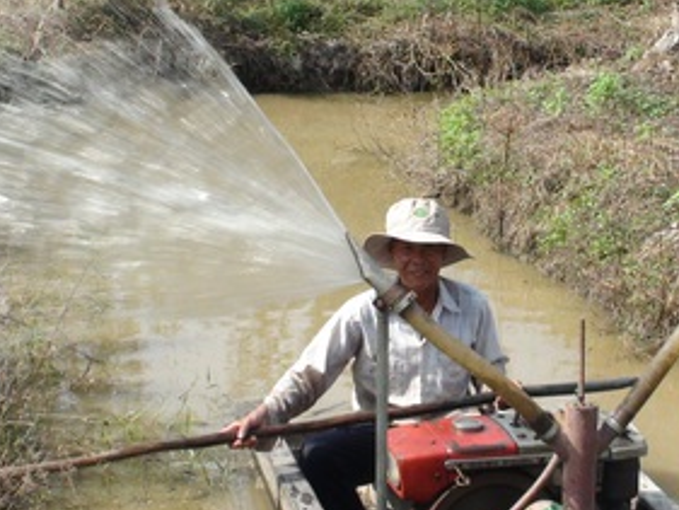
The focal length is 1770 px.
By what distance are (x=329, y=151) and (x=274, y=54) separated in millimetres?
1901

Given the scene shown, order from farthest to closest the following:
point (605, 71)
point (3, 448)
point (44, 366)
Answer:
point (605, 71) > point (44, 366) > point (3, 448)

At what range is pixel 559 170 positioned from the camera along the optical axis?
33.4ft

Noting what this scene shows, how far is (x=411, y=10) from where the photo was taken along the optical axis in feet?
47.9

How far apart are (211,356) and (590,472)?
3996 mm

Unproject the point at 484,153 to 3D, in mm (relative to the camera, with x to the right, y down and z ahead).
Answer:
(892, -624, 10848)

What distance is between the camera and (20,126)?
11.0 metres

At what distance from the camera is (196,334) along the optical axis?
343 inches

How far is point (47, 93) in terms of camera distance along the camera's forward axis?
12061 millimetres

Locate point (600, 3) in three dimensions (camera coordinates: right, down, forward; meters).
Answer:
(2.28, -2.20, 15.41)

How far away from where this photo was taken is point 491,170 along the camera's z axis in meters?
10.6

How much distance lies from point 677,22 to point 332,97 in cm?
315

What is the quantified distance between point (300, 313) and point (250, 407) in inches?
79.9

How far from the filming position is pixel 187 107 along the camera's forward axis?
42.9ft

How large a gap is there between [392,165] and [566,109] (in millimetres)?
1221

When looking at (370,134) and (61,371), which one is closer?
(61,371)

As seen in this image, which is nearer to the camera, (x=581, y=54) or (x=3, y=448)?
(x=3, y=448)

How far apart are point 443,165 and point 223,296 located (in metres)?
4.75

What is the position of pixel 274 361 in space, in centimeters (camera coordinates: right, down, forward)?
(-31, 51, 846)

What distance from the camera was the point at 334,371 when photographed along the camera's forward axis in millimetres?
5771

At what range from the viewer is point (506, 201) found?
1031 cm

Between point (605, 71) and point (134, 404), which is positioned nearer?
point (134, 404)

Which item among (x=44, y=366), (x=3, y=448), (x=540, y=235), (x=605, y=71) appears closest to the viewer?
(x=3, y=448)
